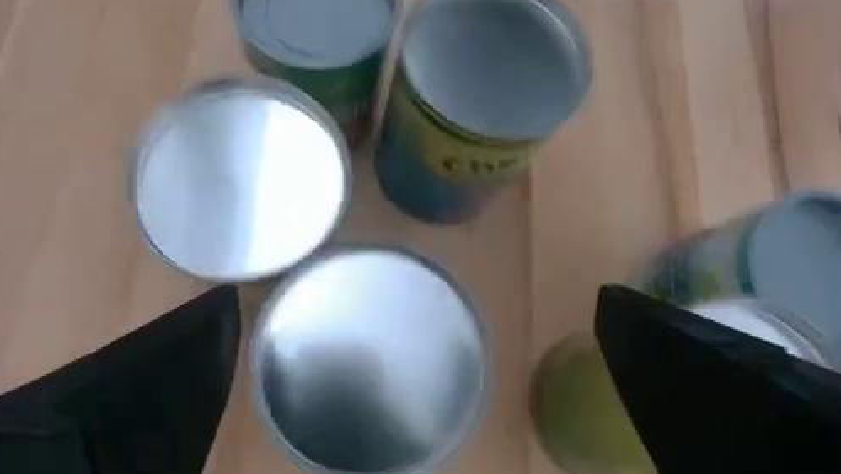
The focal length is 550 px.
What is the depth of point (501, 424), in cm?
24.4
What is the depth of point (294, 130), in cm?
17.2
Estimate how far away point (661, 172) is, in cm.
29.1
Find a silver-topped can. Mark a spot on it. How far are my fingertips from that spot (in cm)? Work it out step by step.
Where the fingertips would meet: at (428, 305), depth ~ 10.9 cm
Silver-topped can: at (371, 351), depth ~ 15.0 cm
Ahead = object depth - fingertip depth = 15.0 - 10.9 = 4.1 cm
Right of the fingertips ~ -1.2 cm
Down from the fingertips ~ 2.0 cm
Straight-line distance = sqrt(ahead**2 + right**2 + down**2) = sqrt(4.1**2 + (-1.2)**2 + 2.0**2) = 4.7 cm
